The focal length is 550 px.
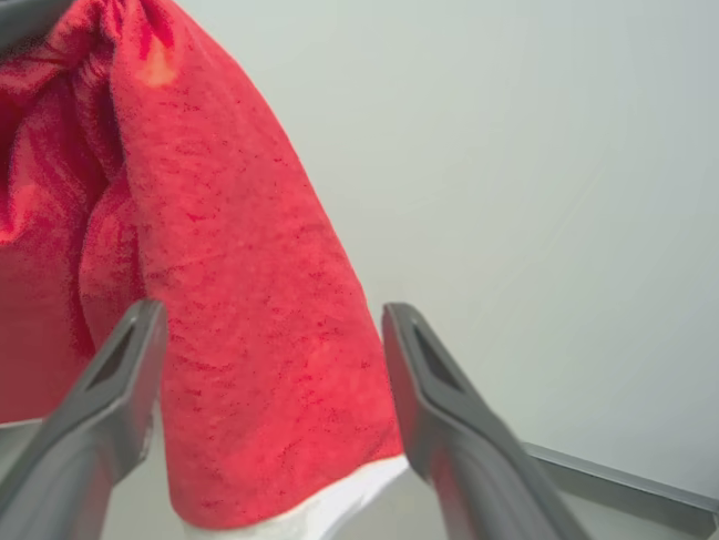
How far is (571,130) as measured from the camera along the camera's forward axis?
2.116ft

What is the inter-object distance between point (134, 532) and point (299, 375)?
2.092 feet

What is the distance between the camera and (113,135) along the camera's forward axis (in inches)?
5.78

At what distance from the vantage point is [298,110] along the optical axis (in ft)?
2.363

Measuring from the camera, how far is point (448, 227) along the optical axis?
2.377 feet

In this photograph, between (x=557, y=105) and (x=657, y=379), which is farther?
(x=657, y=379)

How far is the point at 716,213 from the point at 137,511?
76.8 cm

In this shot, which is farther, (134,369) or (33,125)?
(33,125)

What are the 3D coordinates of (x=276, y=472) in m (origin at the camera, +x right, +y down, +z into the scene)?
(-0.025, 0.061, 0.161)

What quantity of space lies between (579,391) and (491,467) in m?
0.737

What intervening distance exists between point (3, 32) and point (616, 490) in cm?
93.7

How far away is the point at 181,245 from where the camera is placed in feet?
0.453

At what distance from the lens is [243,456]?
0.154m

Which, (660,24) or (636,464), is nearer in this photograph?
(660,24)

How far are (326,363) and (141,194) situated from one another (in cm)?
7.8

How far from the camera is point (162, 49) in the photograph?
14.1cm

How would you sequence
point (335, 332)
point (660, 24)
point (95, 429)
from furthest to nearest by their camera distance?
1. point (660, 24)
2. point (335, 332)
3. point (95, 429)

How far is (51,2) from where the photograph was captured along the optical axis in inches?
5.05

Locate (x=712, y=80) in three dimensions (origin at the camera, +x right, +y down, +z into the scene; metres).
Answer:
(0.341, -0.186, 0.594)

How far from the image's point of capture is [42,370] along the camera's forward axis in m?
0.164

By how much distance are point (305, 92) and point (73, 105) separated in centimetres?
59.9

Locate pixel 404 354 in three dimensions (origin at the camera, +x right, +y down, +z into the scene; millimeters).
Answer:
(7, 15, 97)

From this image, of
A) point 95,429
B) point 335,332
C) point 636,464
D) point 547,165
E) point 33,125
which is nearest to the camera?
point 95,429
